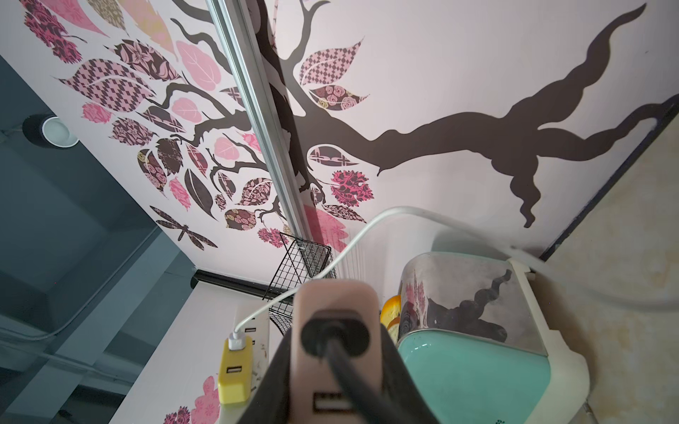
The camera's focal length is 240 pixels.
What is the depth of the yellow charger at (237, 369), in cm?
21.8
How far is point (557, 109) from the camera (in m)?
0.26
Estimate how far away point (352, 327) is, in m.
0.07
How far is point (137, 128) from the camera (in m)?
0.49
